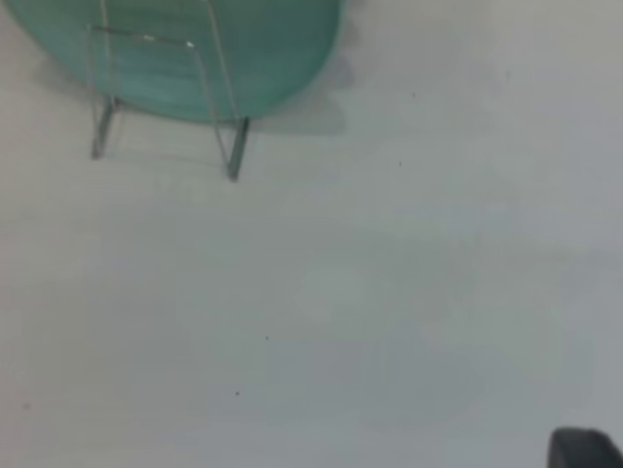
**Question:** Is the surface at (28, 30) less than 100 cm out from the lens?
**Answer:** yes

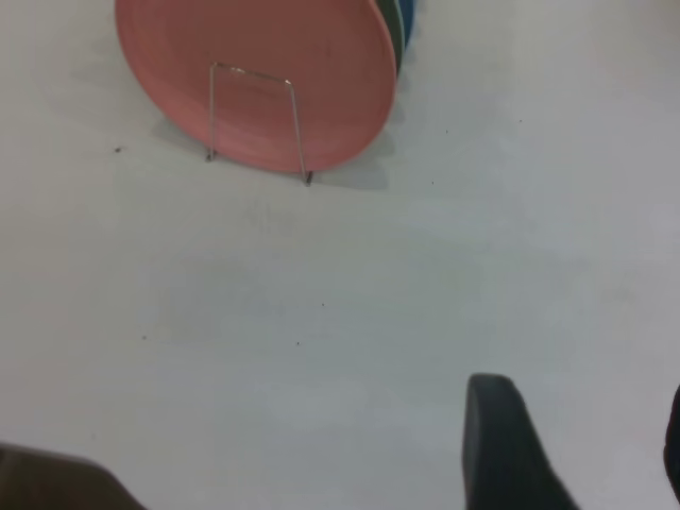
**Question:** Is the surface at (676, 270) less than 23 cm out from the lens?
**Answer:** no

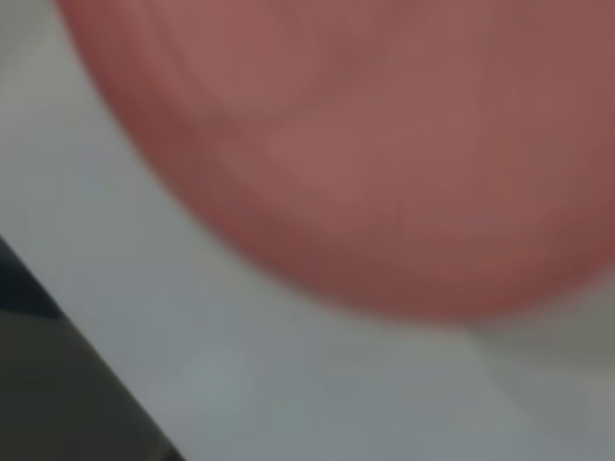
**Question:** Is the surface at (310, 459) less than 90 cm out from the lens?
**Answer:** yes

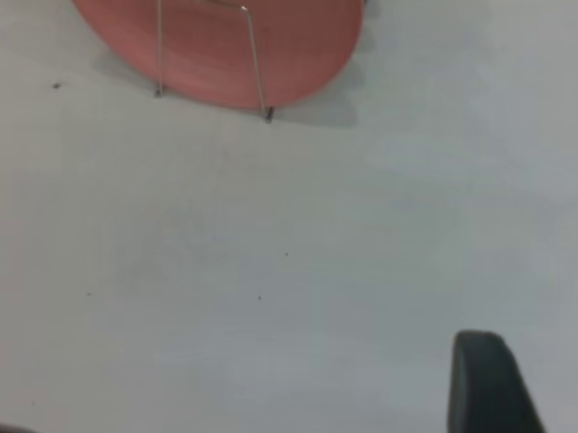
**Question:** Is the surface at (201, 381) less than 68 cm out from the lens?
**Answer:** yes

